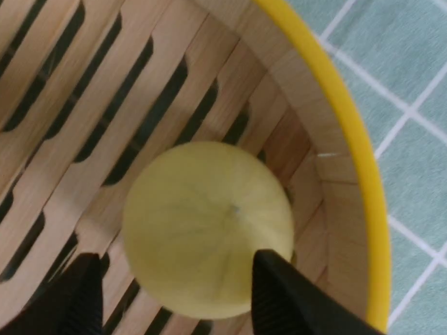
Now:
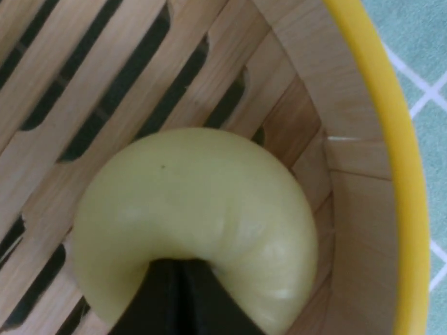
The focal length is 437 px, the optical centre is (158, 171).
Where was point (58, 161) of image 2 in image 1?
[102, 185]
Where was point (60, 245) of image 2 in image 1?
[105, 253]
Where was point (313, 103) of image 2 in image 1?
[305, 127]
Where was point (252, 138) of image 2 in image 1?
[257, 156]
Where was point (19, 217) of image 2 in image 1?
[73, 232]
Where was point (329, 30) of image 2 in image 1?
[306, 73]
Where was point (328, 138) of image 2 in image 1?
[318, 155]
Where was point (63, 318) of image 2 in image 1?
[113, 312]
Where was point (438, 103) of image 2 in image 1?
[417, 120]
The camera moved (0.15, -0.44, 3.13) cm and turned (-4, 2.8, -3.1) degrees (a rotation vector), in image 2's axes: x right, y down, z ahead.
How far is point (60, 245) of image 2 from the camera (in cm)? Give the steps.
Same point in image 1: (105, 253)
Lens distortion: small
Corrected for the turn = (105, 253) rotated by (4, -2.8, 3.1) degrees = (80, 219)
Shift in y = 219 - 245 = -26 px
Pixels from centre = 219 - 171 = 48 px
Depth = (focal length * move down - pixels from centre * move ahead) / shift = (437 * (-0.44) - 48 * 3.13) / (-26) = (-192.28 - 150.24) / (-26) = -342.52 / (-26) = 13.2 cm
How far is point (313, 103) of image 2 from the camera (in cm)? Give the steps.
Same point in image 1: (305, 127)
Lens distortion: small
Corrected for the turn = (305, 127) rotated by (4, -2.8, 3.1) degrees = (286, 104)
Shift in x = 286 - 313 = -27 px
Pixels from centre = 286 - 158 = 128 px
Depth = (focal length * move right - pixels from centre * move ahead) / shift = (437 * 0.15 - 128 * 3.13) / (-27) = (65.55 - 400.64) / (-27) = -335.09 / (-27) = 12.4 cm
